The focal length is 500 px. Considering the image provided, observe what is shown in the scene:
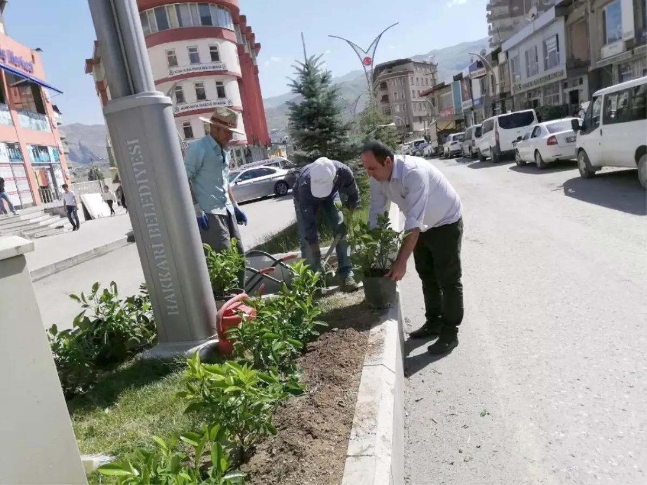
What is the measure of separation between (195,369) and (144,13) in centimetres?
4620

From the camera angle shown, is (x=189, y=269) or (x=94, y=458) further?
(x=189, y=269)

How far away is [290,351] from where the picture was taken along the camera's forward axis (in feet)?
10.6

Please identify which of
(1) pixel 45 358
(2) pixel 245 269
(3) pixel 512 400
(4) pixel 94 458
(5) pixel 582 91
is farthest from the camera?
(5) pixel 582 91

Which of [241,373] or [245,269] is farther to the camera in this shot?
[245,269]

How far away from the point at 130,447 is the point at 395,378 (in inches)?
61.0

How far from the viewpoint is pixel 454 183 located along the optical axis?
1633 centimetres

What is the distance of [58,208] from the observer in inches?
939

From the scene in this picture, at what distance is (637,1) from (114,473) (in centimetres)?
2852

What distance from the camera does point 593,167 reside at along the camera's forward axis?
11547 mm

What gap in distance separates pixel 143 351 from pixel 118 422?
1.18m

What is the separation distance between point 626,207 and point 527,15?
63.4 m

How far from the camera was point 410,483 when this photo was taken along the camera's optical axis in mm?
2602

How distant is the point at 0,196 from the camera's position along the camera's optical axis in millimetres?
19641

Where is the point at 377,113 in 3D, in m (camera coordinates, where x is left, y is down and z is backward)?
(-2.25, -5.40, -20.86)

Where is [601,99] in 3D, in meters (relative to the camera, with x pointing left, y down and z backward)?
(-6.03, -3.10, -10.78)

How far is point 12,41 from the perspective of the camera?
26969 millimetres

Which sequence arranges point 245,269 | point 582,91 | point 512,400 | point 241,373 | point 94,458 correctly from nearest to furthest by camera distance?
1. point 241,373
2. point 94,458
3. point 512,400
4. point 245,269
5. point 582,91

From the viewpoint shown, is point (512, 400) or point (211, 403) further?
point (512, 400)

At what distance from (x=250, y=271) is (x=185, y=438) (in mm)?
3463

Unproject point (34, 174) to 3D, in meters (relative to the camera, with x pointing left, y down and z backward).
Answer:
(15.46, -3.62, -26.59)

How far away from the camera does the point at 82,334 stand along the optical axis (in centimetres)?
374

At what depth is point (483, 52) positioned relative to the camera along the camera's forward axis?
1784 inches
